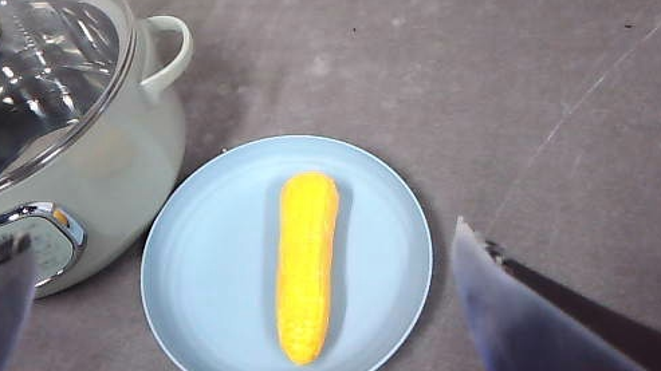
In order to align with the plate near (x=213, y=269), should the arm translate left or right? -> Left.
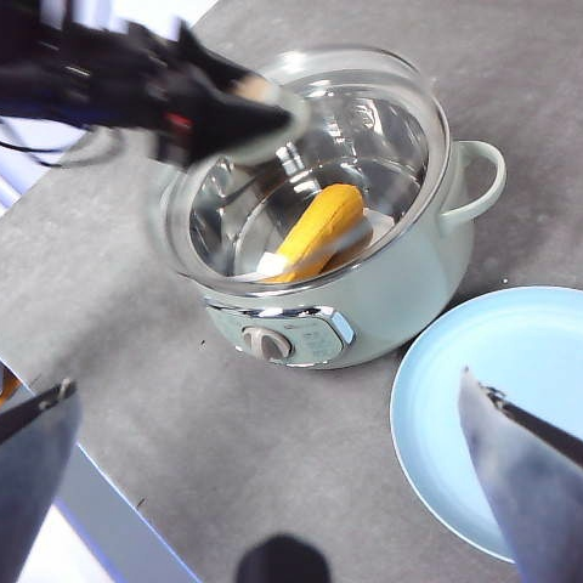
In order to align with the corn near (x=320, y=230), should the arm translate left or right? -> Right.
